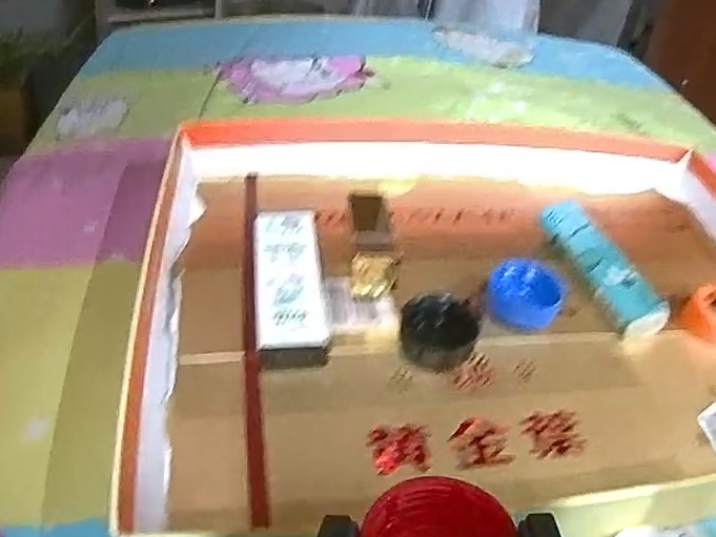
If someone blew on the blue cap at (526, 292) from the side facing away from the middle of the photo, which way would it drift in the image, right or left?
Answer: left
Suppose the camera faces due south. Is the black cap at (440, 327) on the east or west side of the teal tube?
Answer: east
